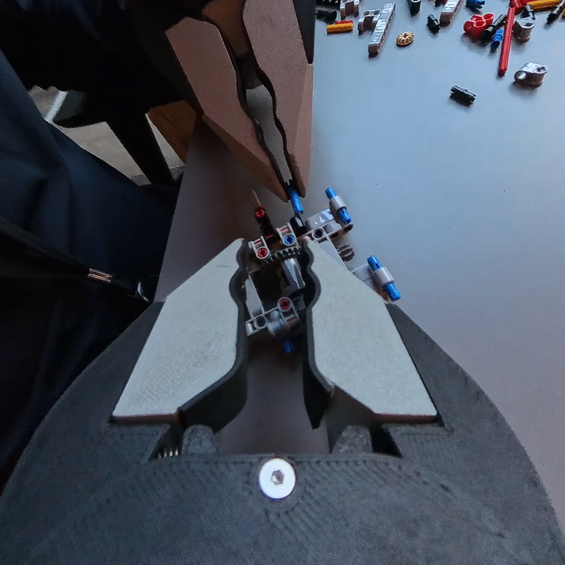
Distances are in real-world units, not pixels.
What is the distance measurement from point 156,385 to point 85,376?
0.02 metres

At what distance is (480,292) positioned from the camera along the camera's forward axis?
0.15 meters

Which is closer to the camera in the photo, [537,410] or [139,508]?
[139,508]

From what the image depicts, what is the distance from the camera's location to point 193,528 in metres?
0.04

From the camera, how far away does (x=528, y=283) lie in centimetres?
14.5

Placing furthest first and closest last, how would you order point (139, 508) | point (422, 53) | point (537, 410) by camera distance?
point (422, 53) → point (537, 410) → point (139, 508)

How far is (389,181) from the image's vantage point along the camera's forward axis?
0.19m

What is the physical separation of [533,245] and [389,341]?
0.12 m

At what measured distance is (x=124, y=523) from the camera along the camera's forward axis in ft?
0.15

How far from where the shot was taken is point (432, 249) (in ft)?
0.54

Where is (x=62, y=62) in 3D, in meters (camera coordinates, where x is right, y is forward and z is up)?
(-0.223, 0.293, 0.224)

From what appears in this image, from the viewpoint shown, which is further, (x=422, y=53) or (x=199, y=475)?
(x=422, y=53)

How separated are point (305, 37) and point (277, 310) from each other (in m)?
0.13

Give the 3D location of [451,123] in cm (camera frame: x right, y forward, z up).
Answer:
(10.8, 19.1, 10.2)

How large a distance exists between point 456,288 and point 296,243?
0.08m

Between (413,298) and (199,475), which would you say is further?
(413,298)

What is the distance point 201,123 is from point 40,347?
0.704 ft

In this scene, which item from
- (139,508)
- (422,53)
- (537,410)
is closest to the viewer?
(139,508)

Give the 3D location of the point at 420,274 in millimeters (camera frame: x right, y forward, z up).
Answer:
(73, 161, 5)

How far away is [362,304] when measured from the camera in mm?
95

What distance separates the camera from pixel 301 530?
0.150 ft

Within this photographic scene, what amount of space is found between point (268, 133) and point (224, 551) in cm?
24.7

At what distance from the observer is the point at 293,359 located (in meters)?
0.16
